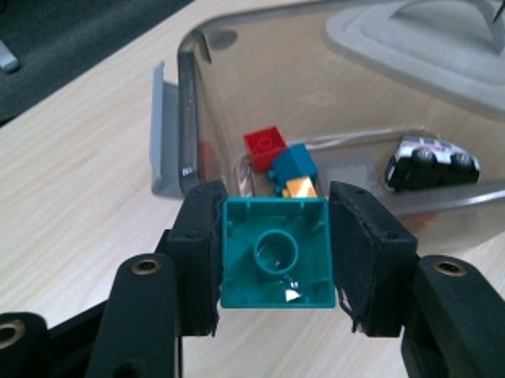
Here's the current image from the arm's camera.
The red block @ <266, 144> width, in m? Looks like 0.031 m.
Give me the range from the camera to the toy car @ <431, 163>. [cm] Maybe 26.5 cm.
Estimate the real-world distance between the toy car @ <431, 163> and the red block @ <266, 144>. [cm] roughly 13.4 cm
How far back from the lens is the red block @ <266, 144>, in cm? About 31.4 cm from the camera.
